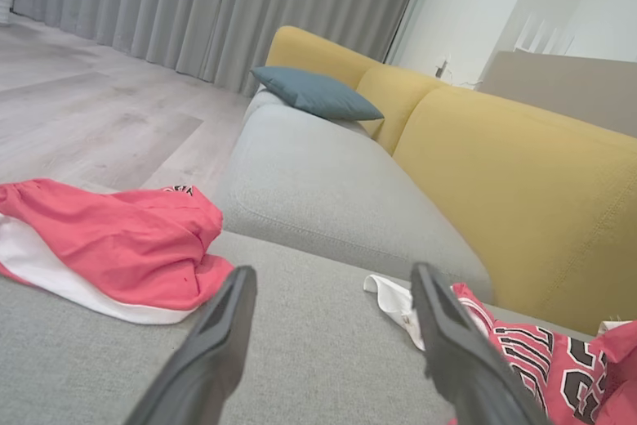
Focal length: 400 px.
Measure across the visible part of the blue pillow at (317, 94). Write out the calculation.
Actual size ≈ 64.3 cm
Edge pixels: (251, 70), (383, 118)
Apparent size = √((383 - 251)² + (118 - 70)²) = 140 px
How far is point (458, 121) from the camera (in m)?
1.226
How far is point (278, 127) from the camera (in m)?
1.129
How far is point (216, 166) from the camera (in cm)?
171.9
